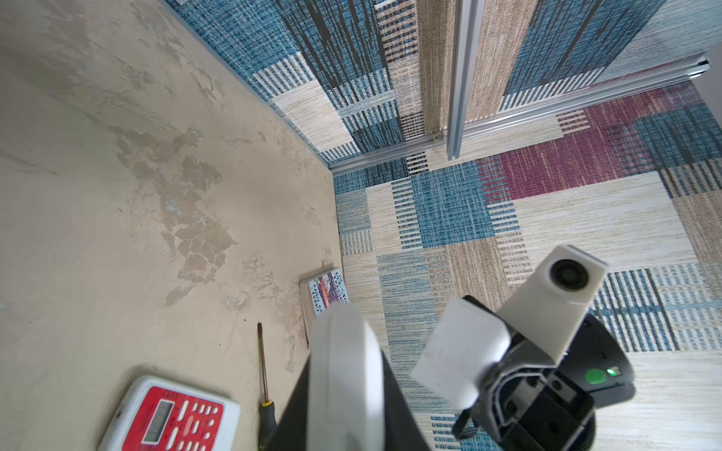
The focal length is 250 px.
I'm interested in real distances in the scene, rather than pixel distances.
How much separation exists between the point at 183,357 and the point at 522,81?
2.620ft

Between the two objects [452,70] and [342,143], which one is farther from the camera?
[342,143]

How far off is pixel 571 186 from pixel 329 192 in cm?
63.9

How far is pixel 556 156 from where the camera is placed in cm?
66.4

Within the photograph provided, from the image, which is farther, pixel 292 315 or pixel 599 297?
pixel 599 297

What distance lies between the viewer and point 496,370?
138mm

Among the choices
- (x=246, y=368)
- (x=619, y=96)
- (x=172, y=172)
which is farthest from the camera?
(x=619, y=96)

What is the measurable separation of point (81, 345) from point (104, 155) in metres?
0.150

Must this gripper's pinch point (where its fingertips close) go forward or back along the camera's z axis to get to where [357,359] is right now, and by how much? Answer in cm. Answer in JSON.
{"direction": "back", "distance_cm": 3.5}

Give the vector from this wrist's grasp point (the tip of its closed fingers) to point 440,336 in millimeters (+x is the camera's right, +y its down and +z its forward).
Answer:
(54, 13, 50)

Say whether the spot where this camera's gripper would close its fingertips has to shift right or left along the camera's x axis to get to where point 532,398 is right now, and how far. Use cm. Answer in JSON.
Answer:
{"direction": "right", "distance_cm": 13.0}

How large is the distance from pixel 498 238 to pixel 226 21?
0.742 meters

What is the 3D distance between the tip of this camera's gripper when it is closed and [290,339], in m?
0.397

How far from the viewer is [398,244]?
2.539 ft

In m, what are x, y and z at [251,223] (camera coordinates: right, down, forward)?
(-0.153, 0.009, 0.404)

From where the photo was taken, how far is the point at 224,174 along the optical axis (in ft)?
1.203

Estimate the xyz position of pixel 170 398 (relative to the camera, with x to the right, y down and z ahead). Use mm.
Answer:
(-159, 153, 228)

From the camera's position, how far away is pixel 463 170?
2.447ft

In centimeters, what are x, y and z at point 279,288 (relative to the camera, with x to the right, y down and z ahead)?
(-11.8, 11.5, 44.4)

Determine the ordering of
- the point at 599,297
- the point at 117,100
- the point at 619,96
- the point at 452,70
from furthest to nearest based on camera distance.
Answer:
the point at 619,96
the point at 599,297
the point at 452,70
the point at 117,100

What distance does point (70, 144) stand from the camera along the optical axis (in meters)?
0.206

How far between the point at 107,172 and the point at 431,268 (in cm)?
70.2

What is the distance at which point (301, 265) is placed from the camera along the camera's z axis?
531 millimetres

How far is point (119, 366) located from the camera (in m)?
0.211

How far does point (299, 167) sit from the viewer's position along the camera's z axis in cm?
61.0

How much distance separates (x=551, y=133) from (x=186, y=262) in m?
0.871

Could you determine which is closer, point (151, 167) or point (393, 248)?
point (151, 167)
